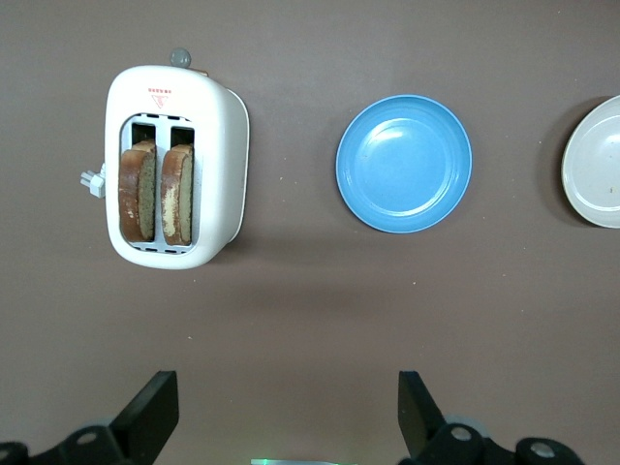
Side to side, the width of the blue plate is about 19.6cm.
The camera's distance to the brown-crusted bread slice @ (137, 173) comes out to 36.6cm.
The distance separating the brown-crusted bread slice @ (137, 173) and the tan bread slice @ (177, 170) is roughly 4.1cm.
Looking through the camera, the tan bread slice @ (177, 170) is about 36.4cm away.
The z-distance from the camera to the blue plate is 55.4cm.
